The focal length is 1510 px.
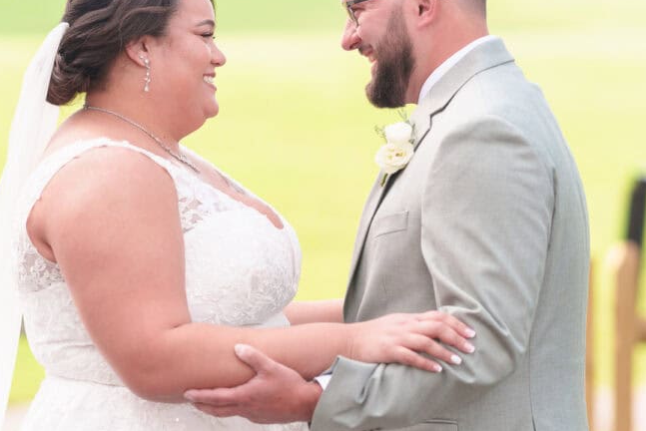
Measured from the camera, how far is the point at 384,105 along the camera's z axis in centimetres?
375

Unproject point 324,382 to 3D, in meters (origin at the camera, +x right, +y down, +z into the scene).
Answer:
(0.00, 0.38, 3.43)

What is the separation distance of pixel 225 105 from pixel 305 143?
2.75m

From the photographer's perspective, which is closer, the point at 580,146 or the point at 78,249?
the point at 78,249

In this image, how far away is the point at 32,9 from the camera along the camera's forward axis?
37.5m

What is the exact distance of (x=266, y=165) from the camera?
23.9 m

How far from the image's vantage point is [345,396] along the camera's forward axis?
326 cm

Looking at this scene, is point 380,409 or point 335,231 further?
point 335,231

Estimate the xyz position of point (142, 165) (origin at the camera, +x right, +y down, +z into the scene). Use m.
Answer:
(-0.41, -0.12, 3.47)

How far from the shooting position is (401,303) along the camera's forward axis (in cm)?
345

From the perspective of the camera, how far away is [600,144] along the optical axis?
81.3ft

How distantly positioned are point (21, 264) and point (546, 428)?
4.24 ft

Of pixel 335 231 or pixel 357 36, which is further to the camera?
pixel 335 231

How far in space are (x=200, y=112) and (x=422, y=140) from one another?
2.06 feet

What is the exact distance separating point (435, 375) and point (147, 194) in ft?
2.57

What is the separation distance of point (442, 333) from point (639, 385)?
1150 centimetres

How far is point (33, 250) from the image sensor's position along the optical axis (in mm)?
3573

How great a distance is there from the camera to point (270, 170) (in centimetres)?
2356

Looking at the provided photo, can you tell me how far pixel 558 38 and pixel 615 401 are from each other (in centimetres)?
2654

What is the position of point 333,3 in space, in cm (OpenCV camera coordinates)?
(28, -540, 3878)

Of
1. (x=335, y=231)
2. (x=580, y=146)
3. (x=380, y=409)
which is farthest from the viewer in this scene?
(x=580, y=146)

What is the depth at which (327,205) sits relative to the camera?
21.9m

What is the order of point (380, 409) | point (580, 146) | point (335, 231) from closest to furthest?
point (380, 409) → point (335, 231) → point (580, 146)
